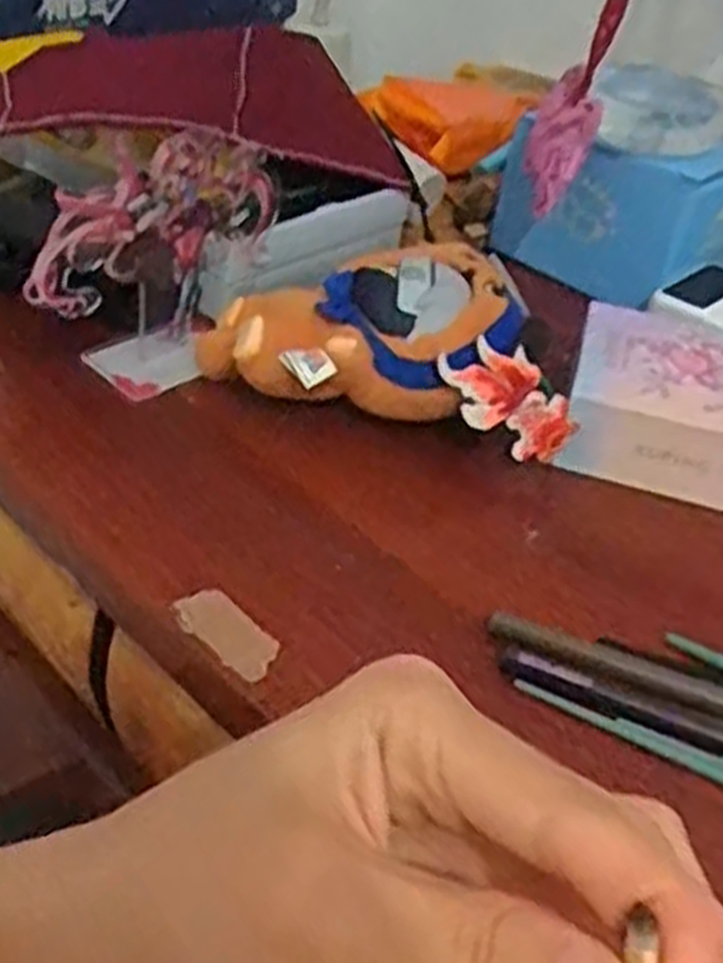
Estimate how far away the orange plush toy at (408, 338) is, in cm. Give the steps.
Opposite edges: (197, 333), (576, 429)
Actual size ≈ 18.0 cm
Size in pixels = √((576 − 197)² + (429 − 333)²) = 391 px
Focal length ≈ 1070 px
Depth = focal length × actual size / size in pixels = 1070 × 18.0 / 391 = 49.3 cm
